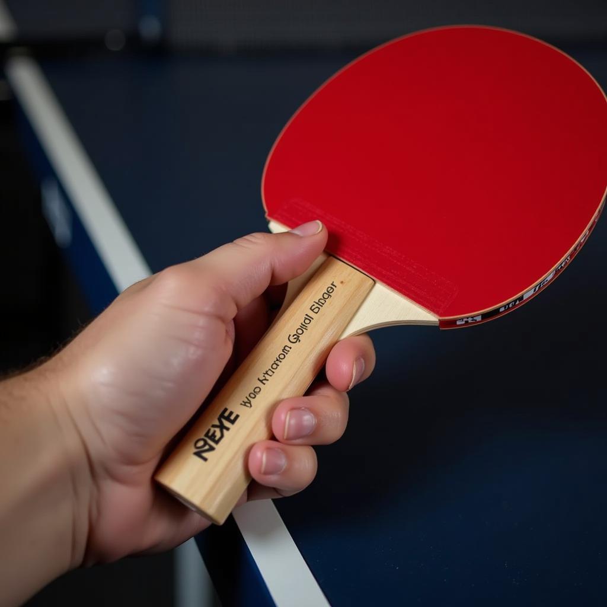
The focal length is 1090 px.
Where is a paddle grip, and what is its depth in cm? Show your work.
Pixel: (260, 391)
Opposite edges: (182, 501), (351, 268)
Size in the image = √((351 - 182)² + (501 - 268)²) = 288 px
Real size ≈ 9.8 cm
Depth = focal length × real size / size in the image = 1090 × 9.8 / 288 = 37.1 cm
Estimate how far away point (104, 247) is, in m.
0.51
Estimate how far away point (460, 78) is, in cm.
43.8
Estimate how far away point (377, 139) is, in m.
0.43
